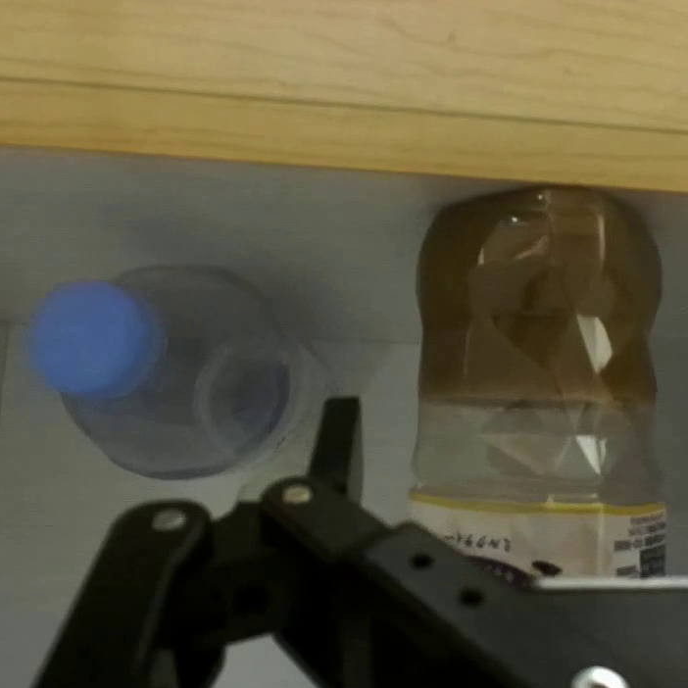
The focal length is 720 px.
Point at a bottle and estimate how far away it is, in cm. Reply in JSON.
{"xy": [536, 491], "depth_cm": 17.0}
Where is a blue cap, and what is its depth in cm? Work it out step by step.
Pixel: (96, 334)
Edges: (60, 390), (126, 292)
Span in the image = √((126 − 60)² + (390 − 292)²) = 118 px
Real span ≈ 2.9 cm
Depth = focal length × real span / span in the image = 720 × 2.9 / 118 = 17.7 cm
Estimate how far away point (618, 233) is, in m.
0.19
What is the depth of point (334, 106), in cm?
17.6
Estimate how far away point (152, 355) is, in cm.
19.1
